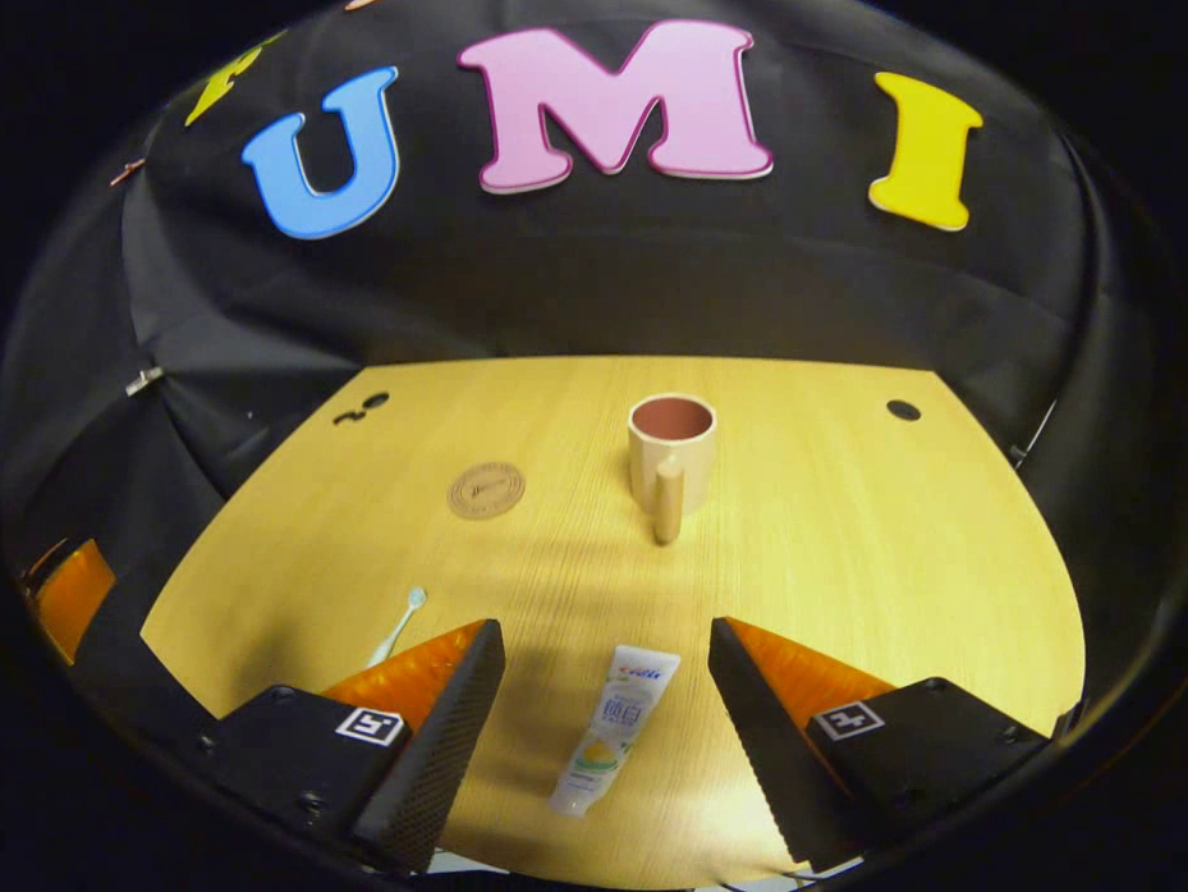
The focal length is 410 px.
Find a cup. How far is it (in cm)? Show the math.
Location: (670, 451)
Edge pixels: (629, 469), (710, 469)
Size in pixels = 710 - 629 = 81 px
Real size ≈ 7.0 cm
Depth = focal length × real size / size in pixels = 410 × 7.0 / 81 = 35.4 cm
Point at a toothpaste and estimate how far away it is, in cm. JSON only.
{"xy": [614, 731], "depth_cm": 21.1}
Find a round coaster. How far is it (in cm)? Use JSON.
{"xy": [485, 489], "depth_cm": 43.3}
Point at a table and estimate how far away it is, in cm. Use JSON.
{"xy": [867, 586], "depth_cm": 26.9}
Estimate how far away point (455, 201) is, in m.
0.44
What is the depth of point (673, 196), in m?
0.42
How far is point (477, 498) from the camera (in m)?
0.42
